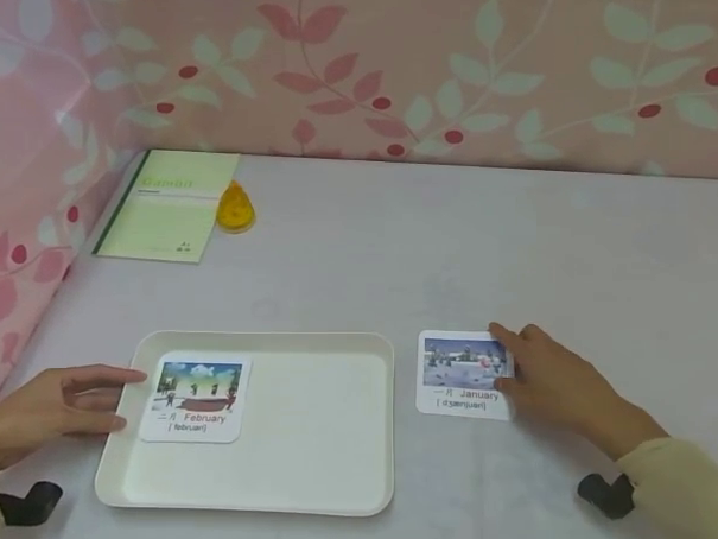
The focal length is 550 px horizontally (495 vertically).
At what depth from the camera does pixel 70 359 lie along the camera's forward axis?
2.045ft

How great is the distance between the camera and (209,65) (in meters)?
0.663

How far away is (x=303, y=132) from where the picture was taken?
0.741 m

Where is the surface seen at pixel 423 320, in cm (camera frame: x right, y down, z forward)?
(7.2, 6.2, 62.2)

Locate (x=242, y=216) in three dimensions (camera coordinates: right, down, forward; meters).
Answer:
(-0.153, -0.077, 0.719)

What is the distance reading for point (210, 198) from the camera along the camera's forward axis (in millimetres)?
737

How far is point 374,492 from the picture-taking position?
0.519m

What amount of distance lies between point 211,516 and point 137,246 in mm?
368

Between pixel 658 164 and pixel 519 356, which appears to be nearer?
pixel 519 356

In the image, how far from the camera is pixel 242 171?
2.526ft

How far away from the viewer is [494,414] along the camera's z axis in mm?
567

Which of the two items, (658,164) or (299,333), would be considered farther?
(658,164)

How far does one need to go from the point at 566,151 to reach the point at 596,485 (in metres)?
0.454

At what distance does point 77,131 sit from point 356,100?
12.77 inches

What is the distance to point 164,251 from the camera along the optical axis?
0.698 metres

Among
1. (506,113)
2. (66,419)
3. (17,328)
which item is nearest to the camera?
(66,419)

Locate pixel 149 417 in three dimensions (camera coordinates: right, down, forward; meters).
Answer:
(-0.217, 0.169, 0.581)

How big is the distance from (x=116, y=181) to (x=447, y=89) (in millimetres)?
486

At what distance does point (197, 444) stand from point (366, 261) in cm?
28.6

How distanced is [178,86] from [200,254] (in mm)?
244

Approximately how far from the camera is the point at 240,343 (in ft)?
2.035

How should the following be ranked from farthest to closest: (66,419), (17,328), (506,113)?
(506,113)
(17,328)
(66,419)
